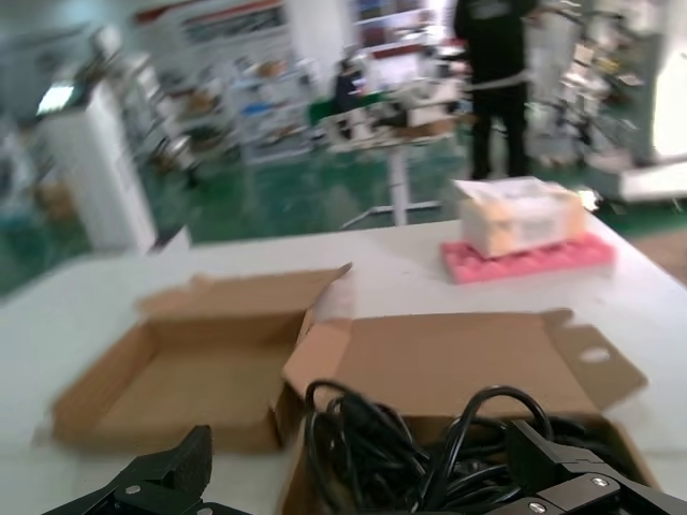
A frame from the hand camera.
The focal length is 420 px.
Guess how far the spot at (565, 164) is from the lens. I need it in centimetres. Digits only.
320.9

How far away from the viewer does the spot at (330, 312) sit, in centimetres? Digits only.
62.1

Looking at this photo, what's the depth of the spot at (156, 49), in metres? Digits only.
6.616

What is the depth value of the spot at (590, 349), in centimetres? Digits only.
40.6

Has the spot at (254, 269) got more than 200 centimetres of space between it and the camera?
No

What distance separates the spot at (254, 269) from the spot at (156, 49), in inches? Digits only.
285.9

